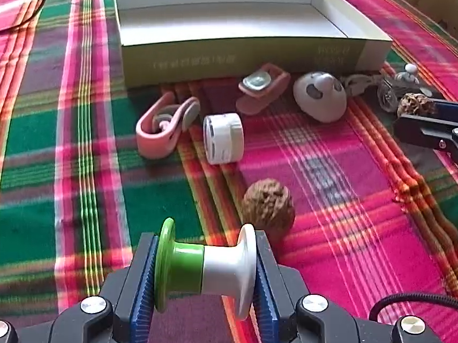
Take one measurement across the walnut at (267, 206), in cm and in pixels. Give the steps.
Actual size ≈ 2.8 cm
Opposite edges: (247, 189), (291, 226)
Size in pixels = √((291 - 247)² + (226 - 189)²) = 57 px
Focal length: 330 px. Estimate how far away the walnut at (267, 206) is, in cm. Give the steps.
Depth = focal length · actual size / size in pixels = 330 · 2.8 / 57 = 16.2 cm
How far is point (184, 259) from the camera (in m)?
0.098
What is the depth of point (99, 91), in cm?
23.3
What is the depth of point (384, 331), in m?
0.065
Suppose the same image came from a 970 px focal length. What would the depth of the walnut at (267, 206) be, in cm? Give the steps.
Depth = focal length · actual size / size in pixels = 970 · 2.8 / 57 = 47.6 cm
